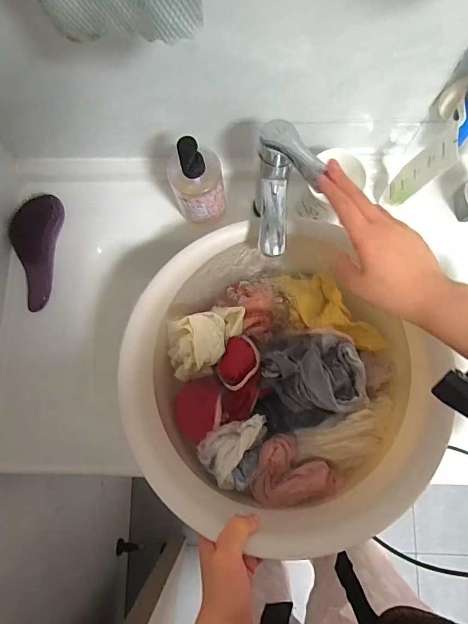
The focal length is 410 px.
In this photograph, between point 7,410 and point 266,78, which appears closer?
point 266,78

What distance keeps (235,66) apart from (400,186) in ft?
0.925

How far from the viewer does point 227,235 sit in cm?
53.8

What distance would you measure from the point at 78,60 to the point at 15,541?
73.1 centimetres

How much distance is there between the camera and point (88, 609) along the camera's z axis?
0.967 metres

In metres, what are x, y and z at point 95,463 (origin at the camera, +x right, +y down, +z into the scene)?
(-0.211, 0.231, 0.622)

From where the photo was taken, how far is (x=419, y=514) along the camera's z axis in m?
1.253

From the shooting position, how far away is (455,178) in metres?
0.623

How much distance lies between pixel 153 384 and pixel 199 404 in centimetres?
7.1

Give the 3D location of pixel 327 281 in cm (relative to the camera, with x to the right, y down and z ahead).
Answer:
(12.4, -4.0, 54.6)

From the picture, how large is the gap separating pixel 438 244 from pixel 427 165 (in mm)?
168

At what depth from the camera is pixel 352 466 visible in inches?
19.96

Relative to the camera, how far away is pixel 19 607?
2.299ft

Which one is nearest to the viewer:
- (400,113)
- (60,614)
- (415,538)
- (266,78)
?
(266,78)

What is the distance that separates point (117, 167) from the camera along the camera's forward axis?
2.115 ft

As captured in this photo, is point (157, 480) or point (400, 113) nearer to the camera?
point (157, 480)

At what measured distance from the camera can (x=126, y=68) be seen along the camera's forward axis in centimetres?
46.9

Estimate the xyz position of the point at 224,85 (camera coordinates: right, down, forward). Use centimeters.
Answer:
(-1.1, -26.9, 48.7)

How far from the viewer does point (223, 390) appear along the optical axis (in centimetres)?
50.9

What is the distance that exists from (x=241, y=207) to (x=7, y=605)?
0.752 m

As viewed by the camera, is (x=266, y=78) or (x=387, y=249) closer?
(x=387, y=249)

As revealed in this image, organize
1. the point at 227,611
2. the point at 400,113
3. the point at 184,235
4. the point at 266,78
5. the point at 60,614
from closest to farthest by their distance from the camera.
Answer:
the point at 227,611 < the point at 266,78 < the point at 400,113 < the point at 184,235 < the point at 60,614

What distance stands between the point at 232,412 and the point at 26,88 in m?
0.478
